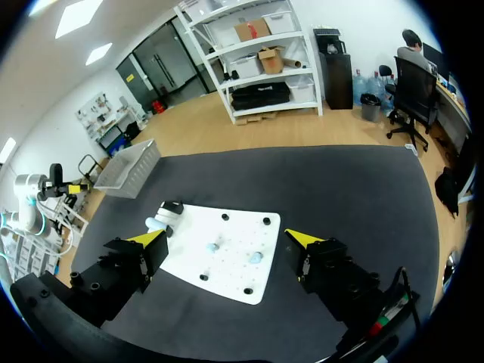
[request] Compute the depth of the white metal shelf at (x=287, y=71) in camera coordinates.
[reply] About 130.5 centimeters
